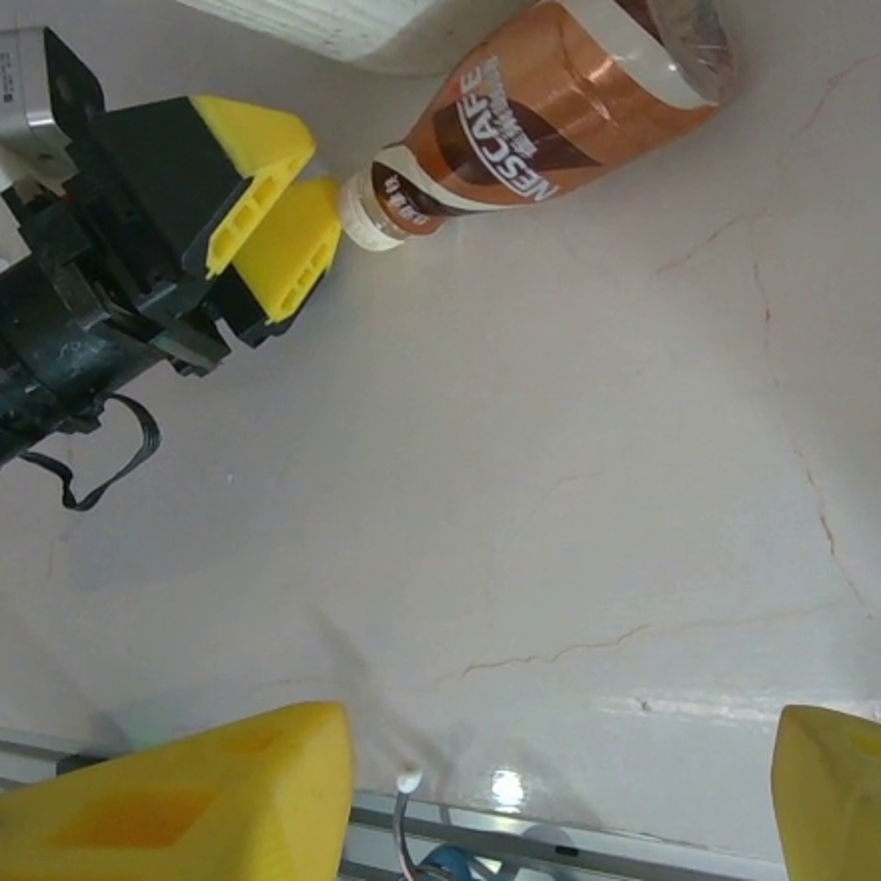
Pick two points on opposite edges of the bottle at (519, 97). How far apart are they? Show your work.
Actual size ≈ 5.4 cm
Edge pixels: (488, 36), (568, 191)
Size in pixels = √((568 - 488)² + (191 - 36)²) = 174 px
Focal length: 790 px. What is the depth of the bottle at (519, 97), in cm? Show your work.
Depth = focal length × actual size / size in pixels = 790 × 5.4 / 174 = 24.5 cm
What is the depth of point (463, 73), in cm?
25.7
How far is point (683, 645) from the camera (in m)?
0.293
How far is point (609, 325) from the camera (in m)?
0.299
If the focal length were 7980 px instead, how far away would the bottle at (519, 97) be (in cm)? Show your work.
Depth = focal length × actual size / size in pixels = 7980 × 5.4 / 174 = 247.7 cm
